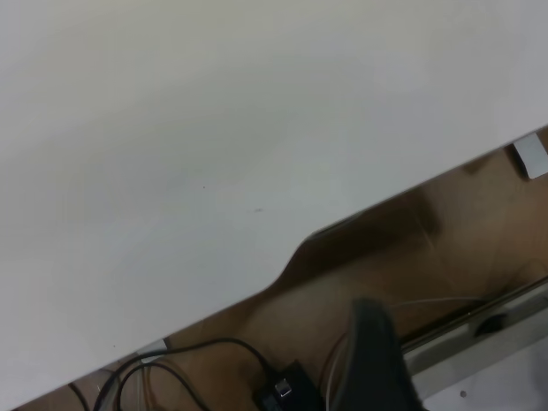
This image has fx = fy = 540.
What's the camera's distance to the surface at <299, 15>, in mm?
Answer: Approx. 483 millimetres
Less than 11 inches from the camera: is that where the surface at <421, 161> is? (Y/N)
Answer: N
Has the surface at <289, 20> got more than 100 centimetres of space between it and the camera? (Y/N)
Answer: N
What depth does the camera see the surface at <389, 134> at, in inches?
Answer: Approx. 18 inches
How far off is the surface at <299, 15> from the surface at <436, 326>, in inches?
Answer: Approx. 17 inches
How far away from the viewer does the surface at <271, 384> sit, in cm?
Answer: Approx. 125 centimetres
